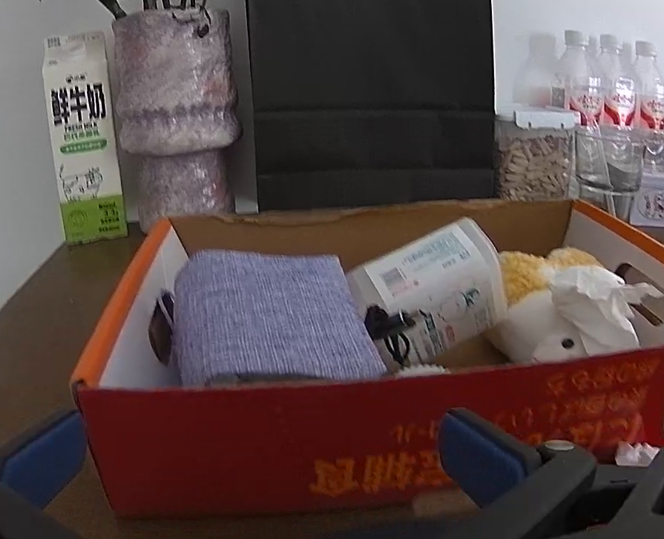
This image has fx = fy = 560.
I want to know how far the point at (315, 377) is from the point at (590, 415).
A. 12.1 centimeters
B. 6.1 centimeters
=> A. 12.1 centimeters
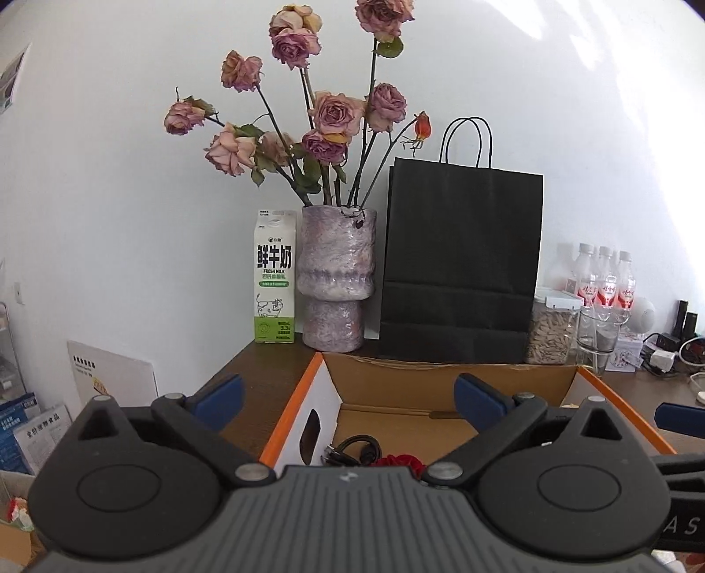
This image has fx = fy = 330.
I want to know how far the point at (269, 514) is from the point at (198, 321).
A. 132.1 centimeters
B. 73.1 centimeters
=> B. 73.1 centimeters
